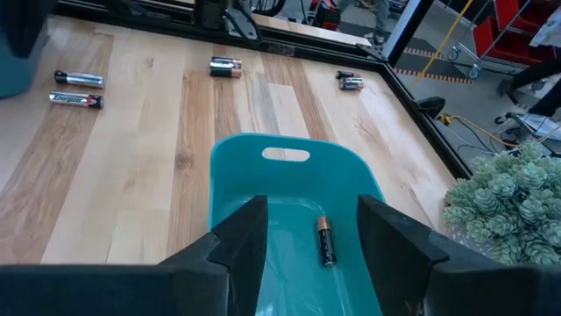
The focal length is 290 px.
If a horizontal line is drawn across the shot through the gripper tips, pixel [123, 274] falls below it.
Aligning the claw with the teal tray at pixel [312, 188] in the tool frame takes 0.8 in right and 3.1 in down.
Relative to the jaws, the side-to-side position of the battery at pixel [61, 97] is 10.1 in left.
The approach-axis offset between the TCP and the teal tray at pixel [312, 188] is 7.0 in.
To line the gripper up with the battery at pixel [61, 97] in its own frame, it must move 0.4 in up.
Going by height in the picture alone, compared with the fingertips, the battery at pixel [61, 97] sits higher.
